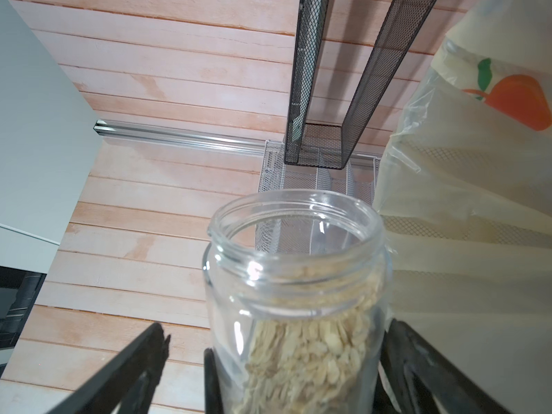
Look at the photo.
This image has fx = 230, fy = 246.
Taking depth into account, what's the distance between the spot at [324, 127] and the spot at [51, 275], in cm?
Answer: 74.9 cm
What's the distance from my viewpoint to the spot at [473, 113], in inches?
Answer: 6.6 in
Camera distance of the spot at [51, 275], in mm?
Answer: 577 mm
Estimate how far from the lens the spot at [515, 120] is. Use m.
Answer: 0.161 m
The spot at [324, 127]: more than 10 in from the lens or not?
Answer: yes
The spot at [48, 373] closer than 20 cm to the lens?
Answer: no
